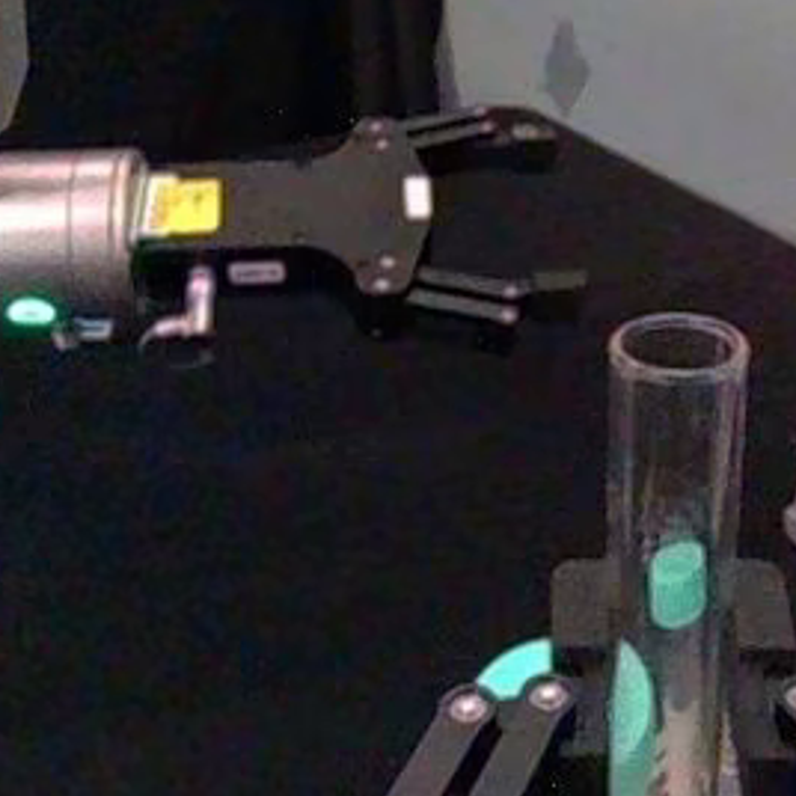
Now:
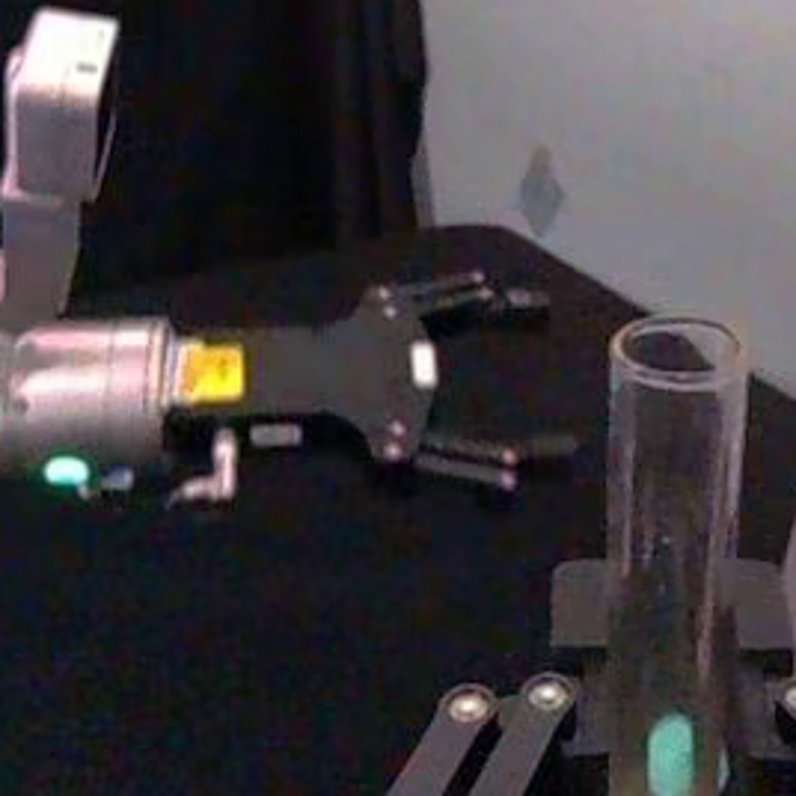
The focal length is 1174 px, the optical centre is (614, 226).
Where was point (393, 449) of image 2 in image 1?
[383, 284]
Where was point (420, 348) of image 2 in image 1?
[414, 182]
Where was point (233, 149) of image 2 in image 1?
[248, 31]
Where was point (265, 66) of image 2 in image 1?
out of view
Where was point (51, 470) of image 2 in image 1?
[14, 310]
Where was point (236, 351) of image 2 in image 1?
[212, 185]
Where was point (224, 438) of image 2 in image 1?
[199, 274]
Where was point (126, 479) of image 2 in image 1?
[105, 329]
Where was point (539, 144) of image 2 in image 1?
[561, 18]
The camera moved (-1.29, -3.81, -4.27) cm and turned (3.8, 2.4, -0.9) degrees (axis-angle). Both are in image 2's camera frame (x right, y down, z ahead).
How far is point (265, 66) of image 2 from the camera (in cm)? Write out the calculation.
Same point in image 1: out of view, so can't triangulate
Depth ~ 101.8 cm
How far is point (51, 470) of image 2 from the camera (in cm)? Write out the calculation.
Same point in image 1: (14, 310)
Lens distortion: small
Corrected for the turn = (14, 310) rotated by (-3.8, -2.4, 0.9) degrees = (-56, 381)
Shift in x = -56 - 51 = -107 px
Pixels from centre = -56 - 614 = -670 px
Depth = (focal length * move right - pixels from centre * move ahead) / shift = (1174 * (-1.29) - (-670) * (-4.27)) / (-107) = (-1514.46 - 2860.9) / (-107) = -4375.36 / (-107) = 40.9 cm
